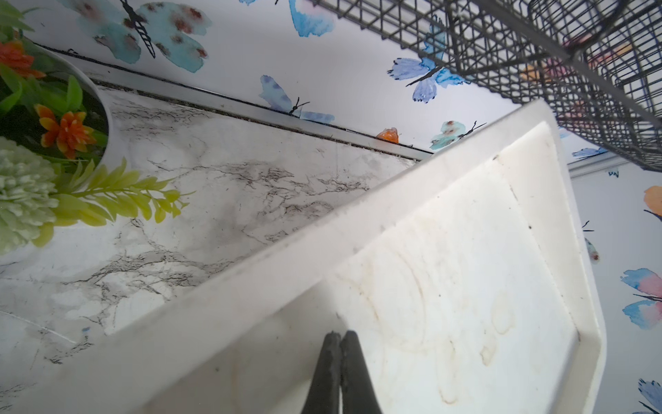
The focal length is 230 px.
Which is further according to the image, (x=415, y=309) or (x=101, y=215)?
(x=101, y=215)

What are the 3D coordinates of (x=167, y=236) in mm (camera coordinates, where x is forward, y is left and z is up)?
(254, 183, -26)

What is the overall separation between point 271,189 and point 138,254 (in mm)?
154

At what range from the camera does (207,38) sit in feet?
0.814

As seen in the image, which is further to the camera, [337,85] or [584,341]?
[337,85]

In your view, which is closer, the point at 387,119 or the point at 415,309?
the point at 415,309

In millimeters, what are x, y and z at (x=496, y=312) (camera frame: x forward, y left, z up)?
(138, -97, -57)

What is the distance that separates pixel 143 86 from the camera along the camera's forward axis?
0.898 ft

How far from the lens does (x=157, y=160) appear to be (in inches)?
10.29

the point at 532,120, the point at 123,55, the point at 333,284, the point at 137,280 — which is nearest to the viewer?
the point at 333,284

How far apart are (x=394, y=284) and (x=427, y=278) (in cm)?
2.1

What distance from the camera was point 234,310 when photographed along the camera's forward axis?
0.199 ft

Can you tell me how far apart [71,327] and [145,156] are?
0.166 m

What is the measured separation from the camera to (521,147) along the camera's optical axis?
137 mm

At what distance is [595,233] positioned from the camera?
55.5 cm

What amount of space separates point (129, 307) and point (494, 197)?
33.2cm

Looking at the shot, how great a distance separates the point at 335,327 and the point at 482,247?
10.0 centimetres

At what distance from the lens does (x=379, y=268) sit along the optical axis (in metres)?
0.105

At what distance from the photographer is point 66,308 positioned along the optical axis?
0.214m

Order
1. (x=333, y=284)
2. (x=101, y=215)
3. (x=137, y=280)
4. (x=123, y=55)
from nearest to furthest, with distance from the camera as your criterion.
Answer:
(x=333, y=284) < (x=101, y=215) < (x=137, y=280) < (x=123, y=55)

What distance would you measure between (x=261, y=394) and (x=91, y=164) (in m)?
0.168

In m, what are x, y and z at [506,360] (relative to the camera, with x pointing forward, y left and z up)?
(0.138, -0.103, -0.083)

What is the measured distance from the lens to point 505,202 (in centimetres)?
15.1
